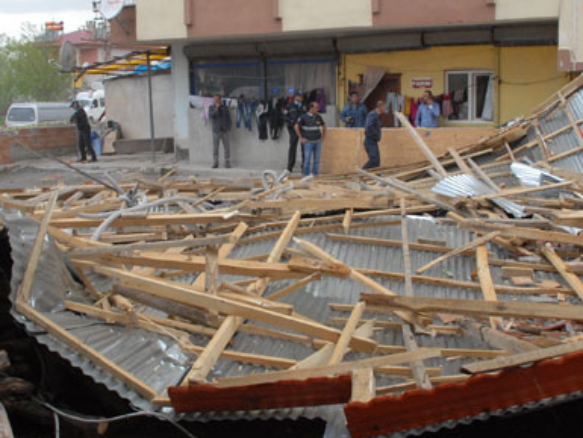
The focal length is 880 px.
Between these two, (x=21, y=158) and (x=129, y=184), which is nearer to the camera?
(x=129, y=184)

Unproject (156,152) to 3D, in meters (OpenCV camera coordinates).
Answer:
(-4.17, -2.06, 27.39)

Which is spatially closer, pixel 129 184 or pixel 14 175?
pixel 129 184

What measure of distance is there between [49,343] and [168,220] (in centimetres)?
232

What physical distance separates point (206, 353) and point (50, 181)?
1144 centimetres

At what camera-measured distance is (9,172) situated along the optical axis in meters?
21.0

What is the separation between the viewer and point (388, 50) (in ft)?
66.7

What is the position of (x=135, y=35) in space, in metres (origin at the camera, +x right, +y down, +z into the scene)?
(-4.05, -4.76, 23.01)

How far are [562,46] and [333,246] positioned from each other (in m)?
10.2

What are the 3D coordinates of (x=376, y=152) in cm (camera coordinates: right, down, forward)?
(163, -128, 1696)

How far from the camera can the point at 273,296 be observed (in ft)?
22.3

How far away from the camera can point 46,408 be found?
577 centimetres

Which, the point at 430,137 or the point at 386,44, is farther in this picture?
the point at 386,44

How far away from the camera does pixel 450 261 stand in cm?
779

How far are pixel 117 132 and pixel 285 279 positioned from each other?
2397cm

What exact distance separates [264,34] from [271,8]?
740 millimetres

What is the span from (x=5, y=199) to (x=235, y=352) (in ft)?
10.4

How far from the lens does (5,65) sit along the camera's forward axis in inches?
2462

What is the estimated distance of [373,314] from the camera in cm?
668

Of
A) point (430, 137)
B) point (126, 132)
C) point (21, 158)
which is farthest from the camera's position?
point (126, 132)

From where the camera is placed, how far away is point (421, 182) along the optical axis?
37.0 ft

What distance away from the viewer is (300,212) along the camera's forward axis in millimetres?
8930

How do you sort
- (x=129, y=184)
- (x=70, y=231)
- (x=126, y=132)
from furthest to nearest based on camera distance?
(x=126, y=132), (x=129, y=184), (x=70, y=231)
